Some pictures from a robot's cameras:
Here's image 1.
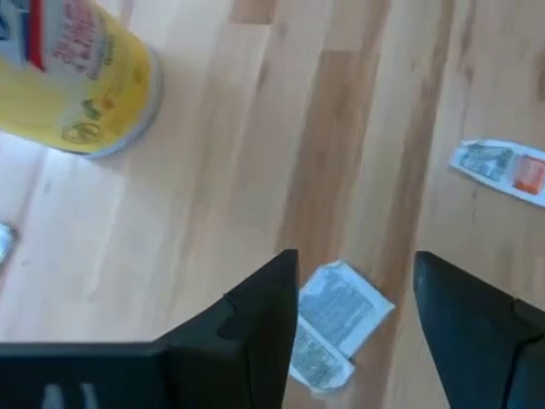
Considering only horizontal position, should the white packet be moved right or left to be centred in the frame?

left

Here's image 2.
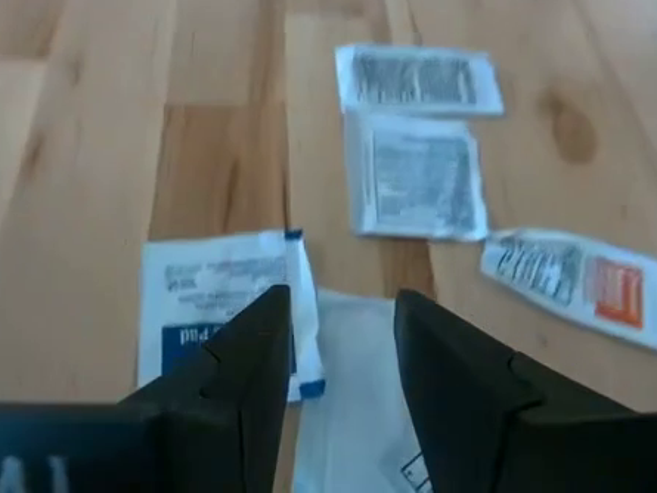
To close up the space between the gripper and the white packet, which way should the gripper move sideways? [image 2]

right

